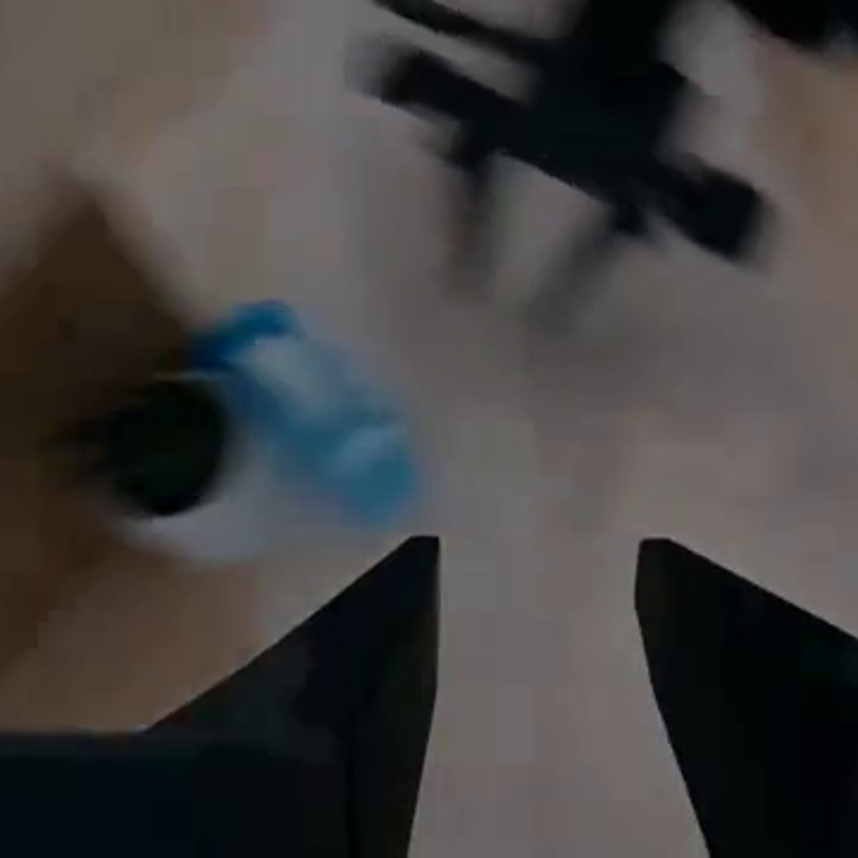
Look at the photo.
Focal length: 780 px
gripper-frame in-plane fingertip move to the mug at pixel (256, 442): 10.3 cm to the left and 6.4 cm down
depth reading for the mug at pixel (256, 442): 34.4 cm
